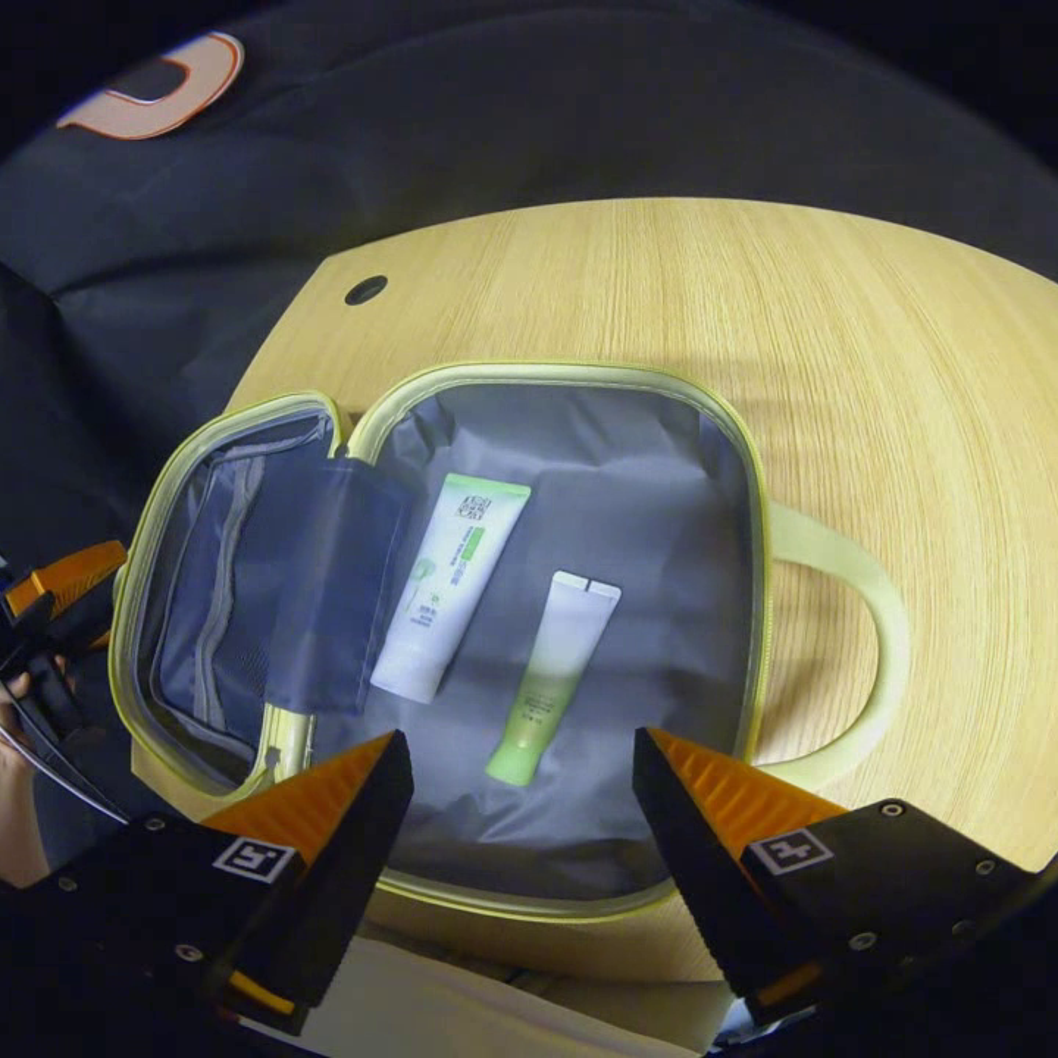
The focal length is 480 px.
[request] Does the white tube seen at <447, 588> surpass 1.1 inches in width? Reply YES or NO.
[reply] YES.
